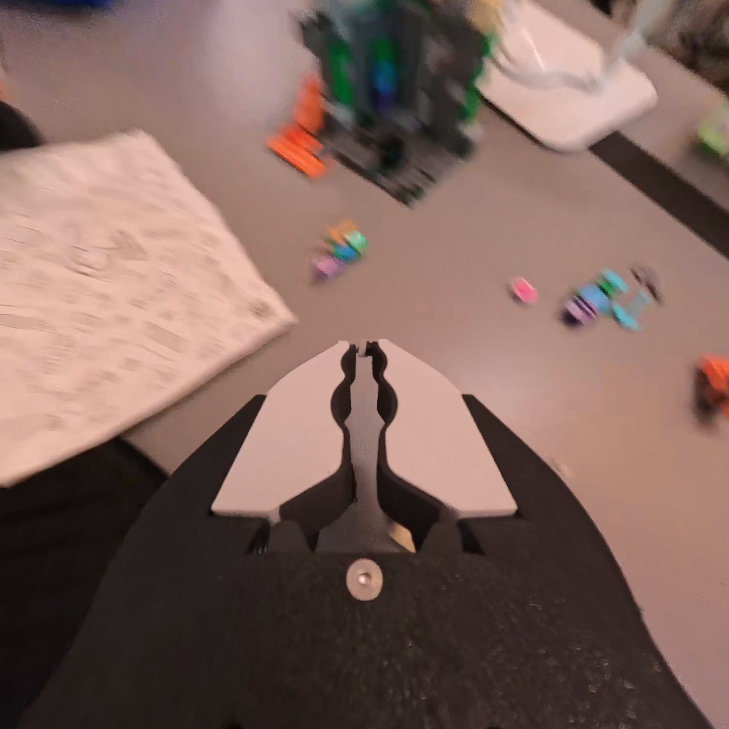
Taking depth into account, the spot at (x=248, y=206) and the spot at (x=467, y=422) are 24 cm apart.
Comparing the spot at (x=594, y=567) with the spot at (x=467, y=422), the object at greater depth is the spot at (x=467, y=422).
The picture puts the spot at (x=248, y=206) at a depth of 24 cm.
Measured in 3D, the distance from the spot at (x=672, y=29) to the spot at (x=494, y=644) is 296 cm.
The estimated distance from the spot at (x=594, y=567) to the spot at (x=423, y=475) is 3 cm.
